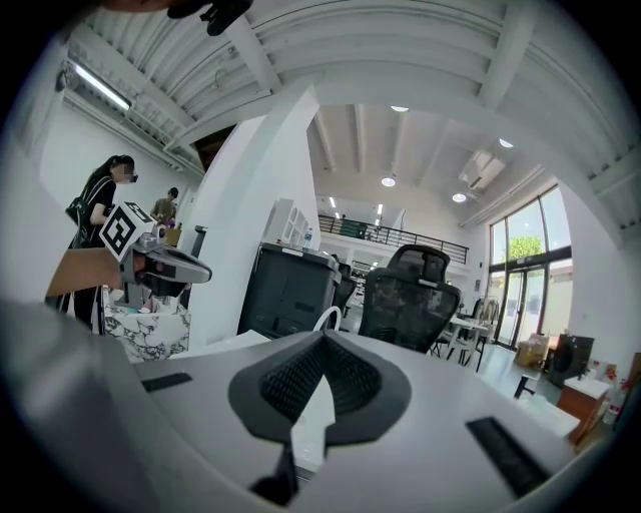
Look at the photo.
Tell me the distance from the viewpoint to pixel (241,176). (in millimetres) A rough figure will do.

730 mm

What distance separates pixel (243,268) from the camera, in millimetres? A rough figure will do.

822 mm

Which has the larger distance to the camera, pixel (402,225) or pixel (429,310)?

pixel (402,225)

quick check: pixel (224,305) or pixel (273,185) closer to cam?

pixel (224,305)

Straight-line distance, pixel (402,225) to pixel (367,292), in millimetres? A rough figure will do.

6136 mm

